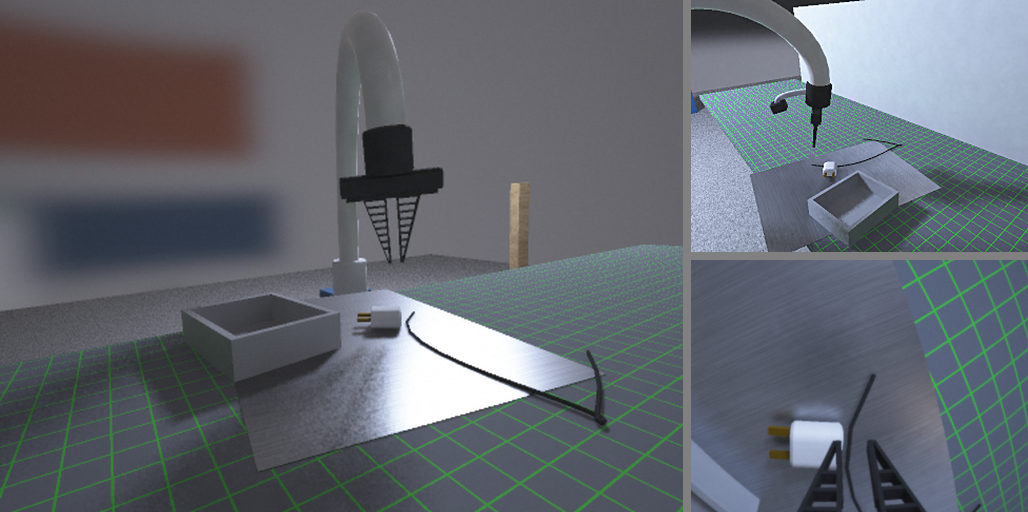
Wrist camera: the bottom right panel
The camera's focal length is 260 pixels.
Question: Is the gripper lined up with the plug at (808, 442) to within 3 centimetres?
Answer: No.

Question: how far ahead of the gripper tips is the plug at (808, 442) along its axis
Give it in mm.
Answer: Looks like 46 millimetres.

